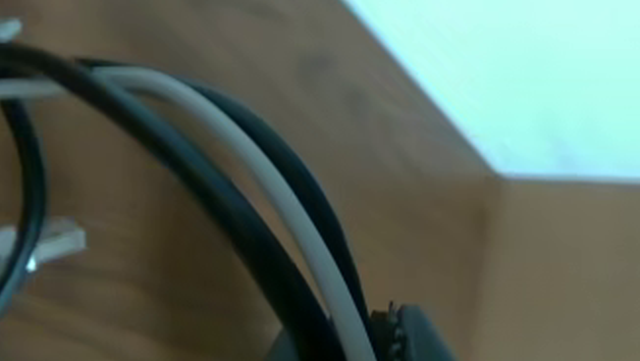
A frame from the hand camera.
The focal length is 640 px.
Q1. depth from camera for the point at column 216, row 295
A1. Approximately 474 mm.

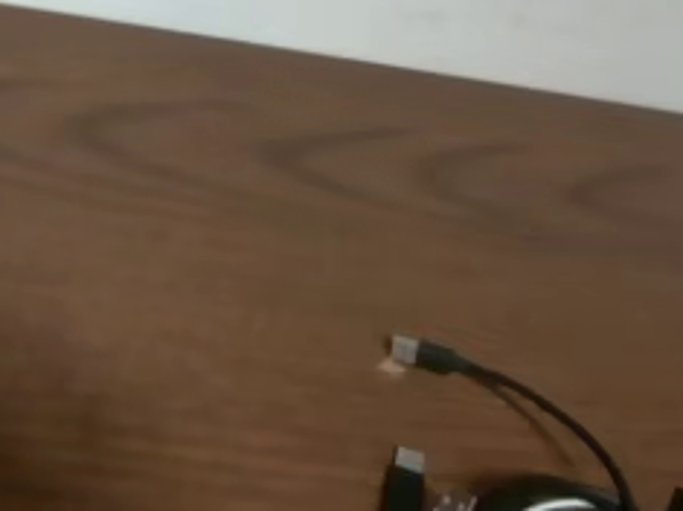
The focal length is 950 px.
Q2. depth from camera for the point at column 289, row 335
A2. Approximately 452 mm.

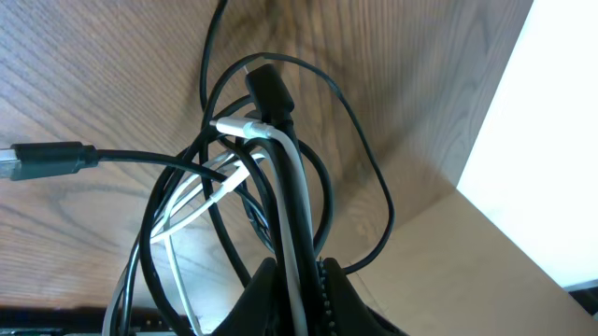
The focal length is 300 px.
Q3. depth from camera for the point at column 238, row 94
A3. Approximately 273 mm.

